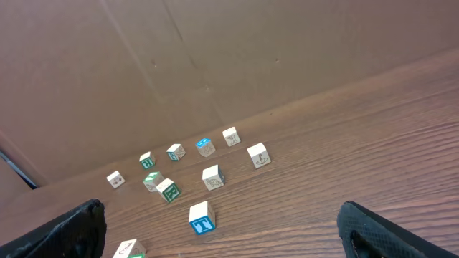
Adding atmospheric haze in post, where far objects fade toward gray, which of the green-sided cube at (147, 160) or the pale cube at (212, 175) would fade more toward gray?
the green-sided cube
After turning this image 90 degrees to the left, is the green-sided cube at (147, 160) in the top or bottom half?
bottom
